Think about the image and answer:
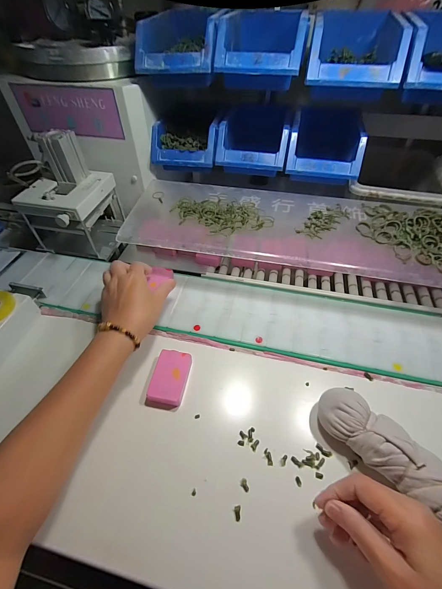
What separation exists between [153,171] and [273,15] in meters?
0.337

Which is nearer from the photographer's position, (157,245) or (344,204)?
(157,245)

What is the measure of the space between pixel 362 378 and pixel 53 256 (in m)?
0.579

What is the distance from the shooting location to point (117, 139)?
504 mm

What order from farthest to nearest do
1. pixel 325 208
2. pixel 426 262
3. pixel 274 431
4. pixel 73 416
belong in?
pixel 325 208, pixel 426 262, pixel 274 431, pixel 73 416

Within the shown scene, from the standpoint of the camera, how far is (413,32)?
0.357 metres

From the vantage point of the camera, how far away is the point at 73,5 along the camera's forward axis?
46.2 centimetres

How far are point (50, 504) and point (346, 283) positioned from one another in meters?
0.501

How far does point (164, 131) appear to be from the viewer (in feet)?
1.777

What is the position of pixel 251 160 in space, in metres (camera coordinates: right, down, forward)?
(0.053, -0.239, 0.492)

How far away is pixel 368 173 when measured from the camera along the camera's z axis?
622 mm

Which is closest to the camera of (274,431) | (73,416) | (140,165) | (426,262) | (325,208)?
(73,416)

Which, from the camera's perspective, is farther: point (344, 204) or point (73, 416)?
point (344, 204)

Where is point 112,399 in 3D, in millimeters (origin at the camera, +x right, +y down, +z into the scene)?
(-141, 137, 357)

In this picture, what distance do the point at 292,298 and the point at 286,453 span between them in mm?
228

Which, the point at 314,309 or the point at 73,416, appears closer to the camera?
the point at 73,416

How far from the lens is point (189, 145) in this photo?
54.1 centimetres

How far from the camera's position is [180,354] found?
38.1 centimetres

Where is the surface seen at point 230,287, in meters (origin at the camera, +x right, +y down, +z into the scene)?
(0.016, -0.012, 0.481)

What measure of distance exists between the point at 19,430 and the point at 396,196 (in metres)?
0.594

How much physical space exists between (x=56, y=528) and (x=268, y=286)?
1.357 ft

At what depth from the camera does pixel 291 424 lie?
1.103ft

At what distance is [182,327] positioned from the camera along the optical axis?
425 mm
